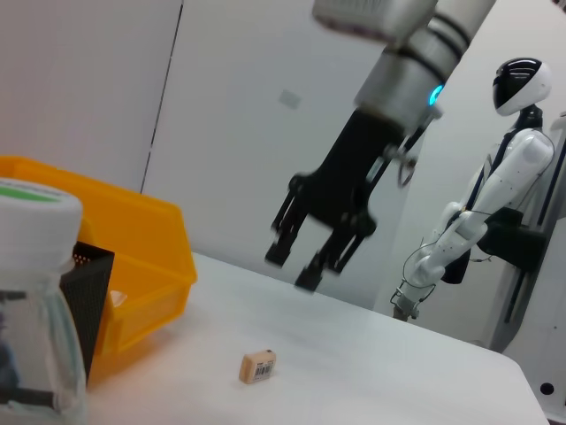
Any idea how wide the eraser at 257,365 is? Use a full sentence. To fit around the eraser at 257,365, the fingers should spread 3.4 centimetres.
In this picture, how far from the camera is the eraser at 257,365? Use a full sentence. The eraser at 257,365 appears at a camera distance of 45.6 centimetres.
